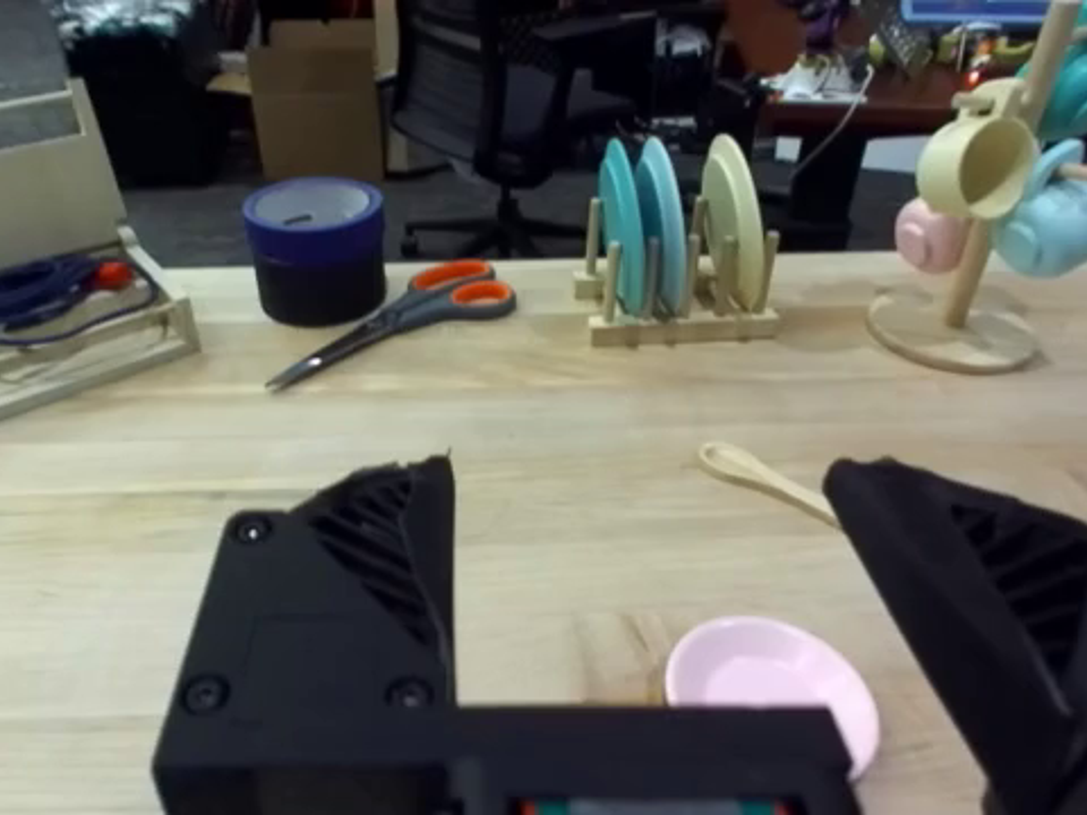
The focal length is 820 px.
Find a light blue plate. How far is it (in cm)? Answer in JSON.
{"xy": [660, 207], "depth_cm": 50.2}
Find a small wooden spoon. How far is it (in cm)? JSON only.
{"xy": [730, 462], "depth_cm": 45.2}
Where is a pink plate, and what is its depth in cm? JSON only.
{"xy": [746, 664], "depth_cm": 34.4}
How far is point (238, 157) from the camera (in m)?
3.370
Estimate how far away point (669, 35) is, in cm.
347.1
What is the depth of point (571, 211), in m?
2.870
